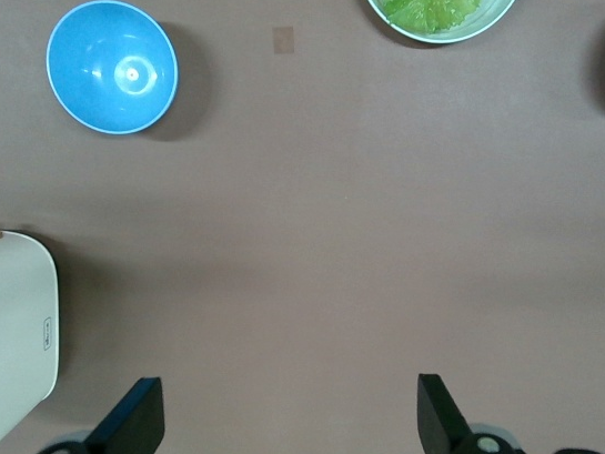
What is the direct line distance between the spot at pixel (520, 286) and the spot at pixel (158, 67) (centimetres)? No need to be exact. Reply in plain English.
That's roughly 54 centimeters.
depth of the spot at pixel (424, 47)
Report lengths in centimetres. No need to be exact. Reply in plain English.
50 centimeters or so.
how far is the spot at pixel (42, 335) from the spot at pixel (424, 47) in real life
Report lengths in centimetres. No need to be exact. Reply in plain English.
roughly 57 centimeters
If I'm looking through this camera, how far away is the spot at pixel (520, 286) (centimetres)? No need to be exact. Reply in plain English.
It's 57 centimeters away.
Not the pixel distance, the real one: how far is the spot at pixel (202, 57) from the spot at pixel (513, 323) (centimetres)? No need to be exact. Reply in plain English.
Looks like 53 centimeters.
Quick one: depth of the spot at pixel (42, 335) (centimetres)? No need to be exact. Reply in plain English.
Close to 53 centimeters.
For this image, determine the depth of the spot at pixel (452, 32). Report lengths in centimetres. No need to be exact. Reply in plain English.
Close to 48 centimeters.
